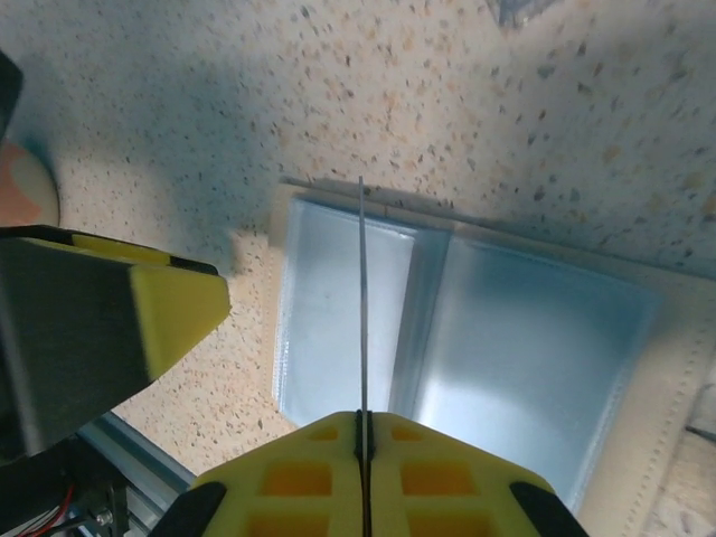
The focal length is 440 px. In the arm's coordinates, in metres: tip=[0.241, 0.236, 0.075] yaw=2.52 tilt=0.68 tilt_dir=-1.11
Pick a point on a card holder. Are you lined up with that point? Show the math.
Card holder: pixel (503, 369)
Spot straight below the gripper: (482, 348)
Offset right in the image ≈ 0.008 m
Offset up in the image ≈ -0.006 m
Image right, in the arm's axes = (cos(yaw), sin(yaw)) = (cos(2.52), sin(2.52)) = (-0.813, 0.582)
Image up, in the arm's axes = (-sin(yaw), cos(yaw)) = (-0.582, -0.813)
Move = offset right · image right + offset up · image up = 0.008 · (-0.813, 0.582) + (-0.006) · (-0.582, -0.813) = (-0.003, 0.010) m
Target = tip + move = (0.241, 0.236) + (-0.003, 0.010) = (0.238, 0.246) m
Distance to move = √((-0.003)² + 0.010²) = 0.010 m
Lined up (within 0.02 m)? 0.010 < 0.02, so yes
